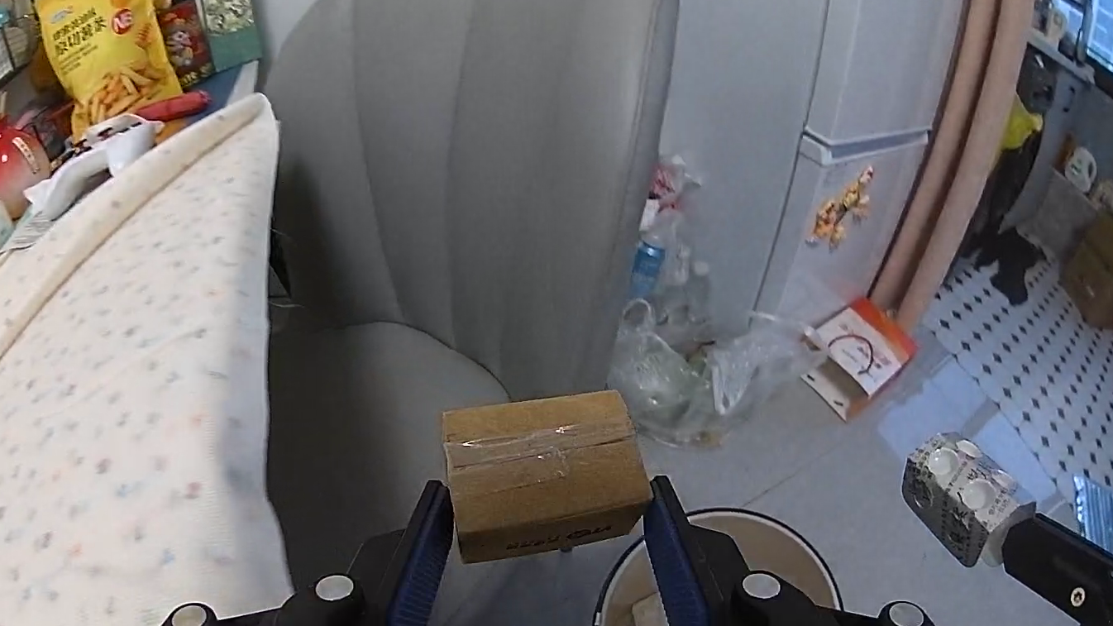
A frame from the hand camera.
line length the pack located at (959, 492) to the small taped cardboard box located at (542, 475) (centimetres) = 12.2
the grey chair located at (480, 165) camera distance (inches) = 16.7
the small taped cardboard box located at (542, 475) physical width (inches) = 1.8
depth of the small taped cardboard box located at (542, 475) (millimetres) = 112
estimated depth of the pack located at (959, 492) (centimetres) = 10.8
